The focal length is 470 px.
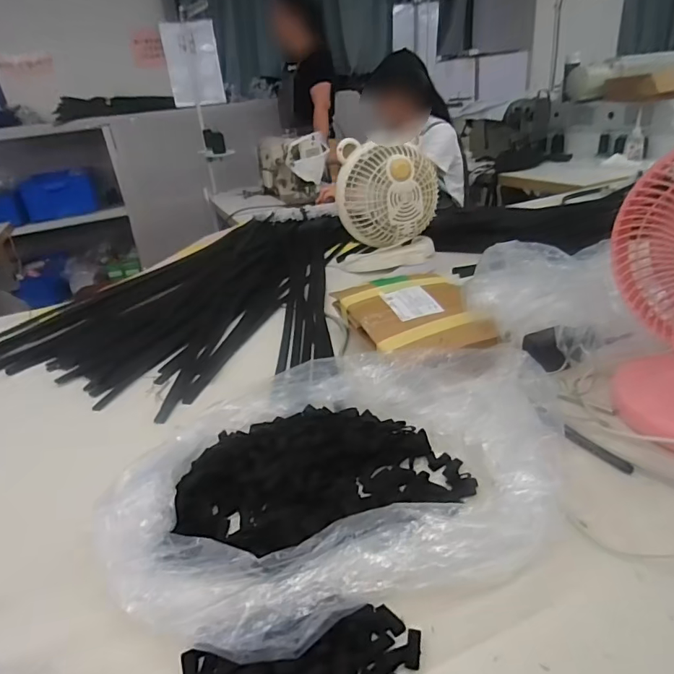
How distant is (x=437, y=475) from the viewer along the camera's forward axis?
1.621ft

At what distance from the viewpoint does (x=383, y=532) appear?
359 millimetres

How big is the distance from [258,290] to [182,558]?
2.239 feet

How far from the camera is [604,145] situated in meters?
2.007

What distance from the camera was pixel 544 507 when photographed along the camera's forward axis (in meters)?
0.402

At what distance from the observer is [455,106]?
2395mm

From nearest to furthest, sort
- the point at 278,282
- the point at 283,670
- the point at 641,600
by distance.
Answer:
1. the point at 283,670
2. the point at 641,600
3. the point at 278,282

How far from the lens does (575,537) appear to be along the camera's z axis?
405mm

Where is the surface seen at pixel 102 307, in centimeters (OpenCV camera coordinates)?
(-49.9, -6.3, 100.7)

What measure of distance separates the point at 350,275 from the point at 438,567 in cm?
76.5

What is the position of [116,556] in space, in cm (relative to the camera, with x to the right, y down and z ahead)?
(-18.0, 17.9, 38.6)

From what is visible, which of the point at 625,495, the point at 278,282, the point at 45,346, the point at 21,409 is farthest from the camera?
the point at 278,282

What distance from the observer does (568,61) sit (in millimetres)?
2185

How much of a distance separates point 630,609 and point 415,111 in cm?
189.1

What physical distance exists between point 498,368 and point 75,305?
92.6 centimetres

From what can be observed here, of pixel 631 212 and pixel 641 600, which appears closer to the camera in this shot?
pixel 641 600

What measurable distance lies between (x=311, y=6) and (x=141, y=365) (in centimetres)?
223.3

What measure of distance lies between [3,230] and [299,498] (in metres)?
1.878

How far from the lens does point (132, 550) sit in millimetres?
389

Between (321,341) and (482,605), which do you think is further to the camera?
(321,341)

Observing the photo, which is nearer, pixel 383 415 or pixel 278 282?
pixel 383 415

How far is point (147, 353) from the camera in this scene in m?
0.799

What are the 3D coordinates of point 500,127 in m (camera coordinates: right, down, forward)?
(0.758, -0.972, 2.196)
